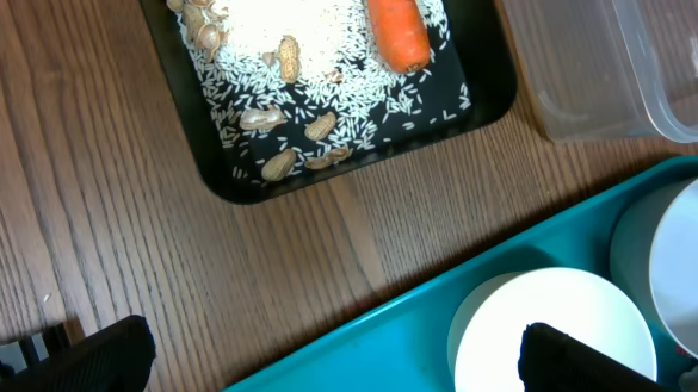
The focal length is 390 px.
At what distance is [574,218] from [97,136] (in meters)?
0.319

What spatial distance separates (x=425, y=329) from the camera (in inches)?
10.22

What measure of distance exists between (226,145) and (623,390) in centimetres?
22.7

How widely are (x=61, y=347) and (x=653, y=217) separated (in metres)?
0.368

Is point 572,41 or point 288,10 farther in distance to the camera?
point 288,10

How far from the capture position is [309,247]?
0.254 meters

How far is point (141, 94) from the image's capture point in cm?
24.1

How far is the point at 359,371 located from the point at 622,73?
0.222m

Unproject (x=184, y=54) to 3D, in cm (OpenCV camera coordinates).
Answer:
(-10.2, -8.8, 23.7)

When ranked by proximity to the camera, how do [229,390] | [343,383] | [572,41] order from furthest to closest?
[343,383]
[229,390]
[572,41]

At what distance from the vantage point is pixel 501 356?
0.220 metres

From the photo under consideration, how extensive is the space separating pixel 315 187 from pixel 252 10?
118 millimetres

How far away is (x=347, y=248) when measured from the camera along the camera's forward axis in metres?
0.257

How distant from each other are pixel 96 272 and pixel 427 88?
0.801 feet

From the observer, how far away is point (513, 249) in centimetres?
26.0

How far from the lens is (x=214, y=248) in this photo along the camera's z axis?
0.247m

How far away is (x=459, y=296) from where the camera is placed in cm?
26.2

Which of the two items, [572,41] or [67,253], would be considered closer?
[572,41]

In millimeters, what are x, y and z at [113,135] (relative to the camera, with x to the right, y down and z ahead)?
(-148, -38, 239)

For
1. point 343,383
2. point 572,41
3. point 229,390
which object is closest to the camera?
point 572,41

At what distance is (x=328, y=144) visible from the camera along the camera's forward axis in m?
0.251

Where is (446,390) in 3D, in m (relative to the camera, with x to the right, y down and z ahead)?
(0.066, 0.132, 0.262)
